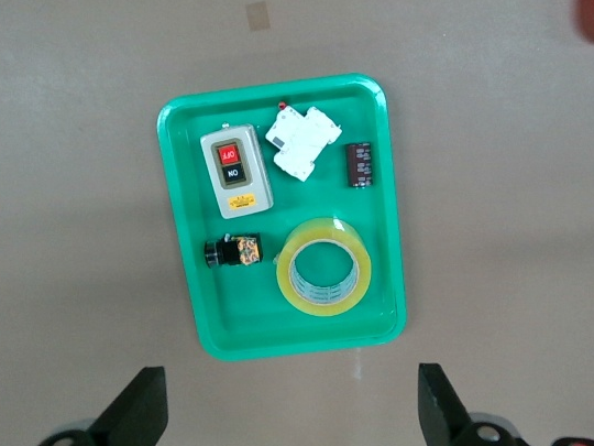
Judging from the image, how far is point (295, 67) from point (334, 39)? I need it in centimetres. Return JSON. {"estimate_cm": 5.6}
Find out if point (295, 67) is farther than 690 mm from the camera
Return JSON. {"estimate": false}
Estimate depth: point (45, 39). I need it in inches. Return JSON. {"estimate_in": 19.7}
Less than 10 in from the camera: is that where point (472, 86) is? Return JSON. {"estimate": false}
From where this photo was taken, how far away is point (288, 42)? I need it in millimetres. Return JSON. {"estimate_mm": 486}
